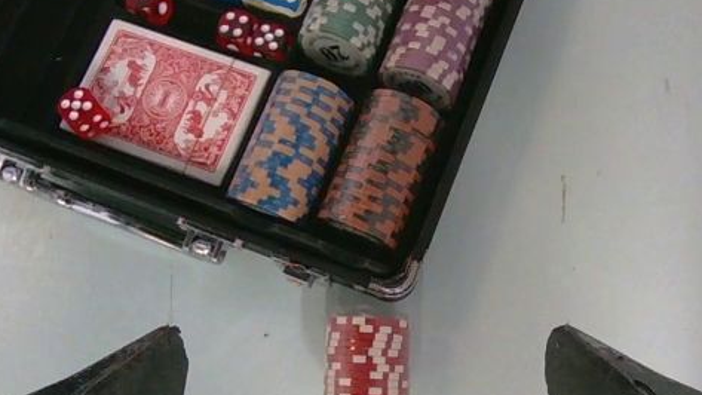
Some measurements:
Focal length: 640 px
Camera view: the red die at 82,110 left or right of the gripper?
left

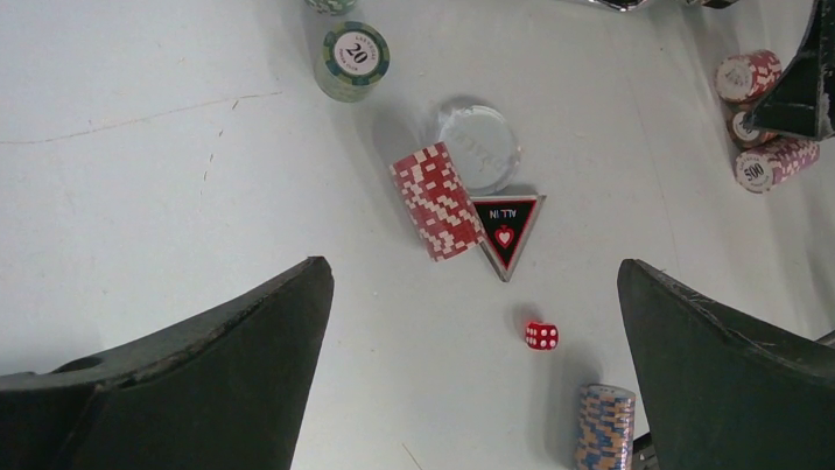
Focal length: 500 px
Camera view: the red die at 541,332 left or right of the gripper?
right

